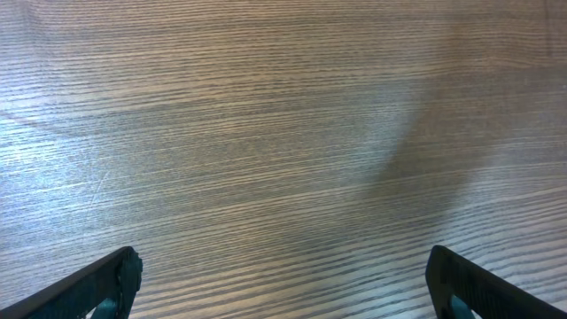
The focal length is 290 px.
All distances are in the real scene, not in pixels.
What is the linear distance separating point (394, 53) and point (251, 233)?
192mm

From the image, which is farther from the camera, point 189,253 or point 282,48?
point 282,48

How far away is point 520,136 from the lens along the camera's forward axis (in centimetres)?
27.0

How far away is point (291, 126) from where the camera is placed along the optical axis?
0.225 metres

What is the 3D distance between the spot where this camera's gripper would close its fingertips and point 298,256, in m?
0.133

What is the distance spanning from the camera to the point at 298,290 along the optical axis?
0.221 meters

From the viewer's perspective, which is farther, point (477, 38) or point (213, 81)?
point (477, 38)

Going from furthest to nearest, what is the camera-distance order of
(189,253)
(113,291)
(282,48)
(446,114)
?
(446,114) > (282,48) > (189,253) > (113,291)

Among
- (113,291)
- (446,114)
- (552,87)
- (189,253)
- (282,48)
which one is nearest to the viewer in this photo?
(113,291)

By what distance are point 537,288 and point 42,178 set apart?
41.9 cm

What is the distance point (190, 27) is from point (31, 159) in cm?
14.1

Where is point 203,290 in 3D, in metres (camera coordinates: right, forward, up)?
(-0.058, 0.207, -0.094)

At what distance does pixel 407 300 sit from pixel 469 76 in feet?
0.681

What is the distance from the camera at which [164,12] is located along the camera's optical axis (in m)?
0.209

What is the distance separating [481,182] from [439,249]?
216 mm

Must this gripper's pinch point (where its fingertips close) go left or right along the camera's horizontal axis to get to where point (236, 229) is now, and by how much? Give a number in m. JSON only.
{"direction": "left", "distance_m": 0.034}

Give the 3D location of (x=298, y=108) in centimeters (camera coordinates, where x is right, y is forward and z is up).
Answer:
(1.1, 22.7, 4.1)

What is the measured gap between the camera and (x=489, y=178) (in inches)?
10.28

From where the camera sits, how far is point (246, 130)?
0.218 metres

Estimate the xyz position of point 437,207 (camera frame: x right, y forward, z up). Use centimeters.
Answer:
(13.3, 24.9, -4.1)

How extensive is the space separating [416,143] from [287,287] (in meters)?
0.161

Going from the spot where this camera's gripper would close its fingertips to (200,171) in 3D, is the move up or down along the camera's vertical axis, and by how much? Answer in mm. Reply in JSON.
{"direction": "up", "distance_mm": 25}

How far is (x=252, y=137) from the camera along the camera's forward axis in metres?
0.218

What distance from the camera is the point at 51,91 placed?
19.2 cm

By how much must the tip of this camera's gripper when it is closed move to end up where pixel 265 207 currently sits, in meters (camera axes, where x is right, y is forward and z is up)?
(-0.013, 0.123, -0.002)

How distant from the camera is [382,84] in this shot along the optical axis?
0.797 ft
